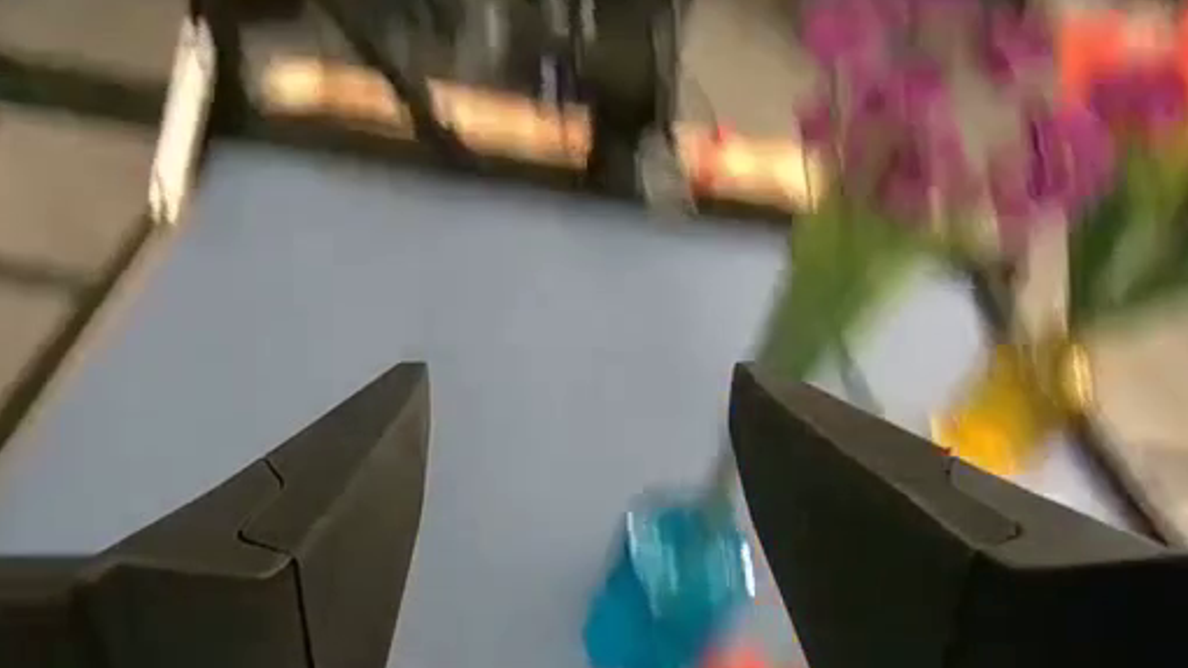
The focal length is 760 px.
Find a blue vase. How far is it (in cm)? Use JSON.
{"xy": [679, 583], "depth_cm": 32.6}
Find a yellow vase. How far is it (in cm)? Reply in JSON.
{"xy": [1026, 399], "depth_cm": 49.3}
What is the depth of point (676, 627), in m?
0.33
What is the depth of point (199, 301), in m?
0.53
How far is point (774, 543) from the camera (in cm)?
9.2
